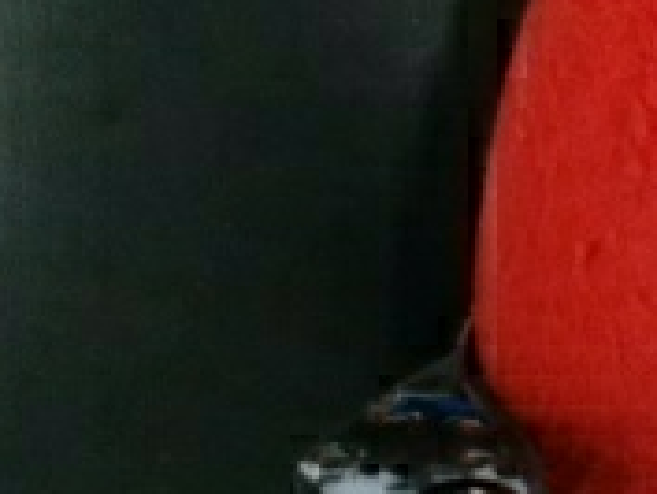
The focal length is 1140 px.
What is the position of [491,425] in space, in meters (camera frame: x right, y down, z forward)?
(0.019, 0.020, 0.130)

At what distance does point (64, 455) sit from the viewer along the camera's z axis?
0.184 m

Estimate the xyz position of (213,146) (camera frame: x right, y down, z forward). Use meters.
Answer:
(-0.017, -0.015, 0.176)

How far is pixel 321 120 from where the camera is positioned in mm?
173

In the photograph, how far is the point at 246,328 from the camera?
17.8 centimetres

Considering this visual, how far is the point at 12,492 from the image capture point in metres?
0.186

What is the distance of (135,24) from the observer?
6.90 inches

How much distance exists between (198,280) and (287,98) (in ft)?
0.101

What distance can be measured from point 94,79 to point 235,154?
2.4 centimetres

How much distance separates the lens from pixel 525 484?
4.60 inches

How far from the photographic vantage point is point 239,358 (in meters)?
0.179

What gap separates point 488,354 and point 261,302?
0.041m

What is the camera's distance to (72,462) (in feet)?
0.604

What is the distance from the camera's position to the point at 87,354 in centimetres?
18.2

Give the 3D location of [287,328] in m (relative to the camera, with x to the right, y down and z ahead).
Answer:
(-0.006, 0.012, 0.177)
